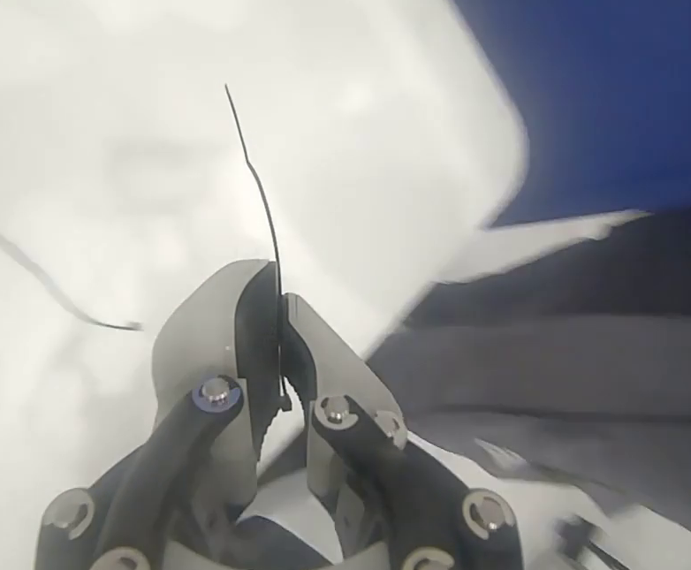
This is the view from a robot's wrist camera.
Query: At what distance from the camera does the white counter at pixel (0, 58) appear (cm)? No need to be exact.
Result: 19 centimetres
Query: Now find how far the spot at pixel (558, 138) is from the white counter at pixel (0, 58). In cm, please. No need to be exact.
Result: 41 centimetres
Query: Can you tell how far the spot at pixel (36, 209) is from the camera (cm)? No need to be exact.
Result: 20 centimetres
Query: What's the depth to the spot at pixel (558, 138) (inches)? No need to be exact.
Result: 15 inches
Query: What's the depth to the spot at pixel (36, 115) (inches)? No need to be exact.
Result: 8 inches
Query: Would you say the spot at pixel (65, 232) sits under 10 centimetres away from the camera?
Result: no
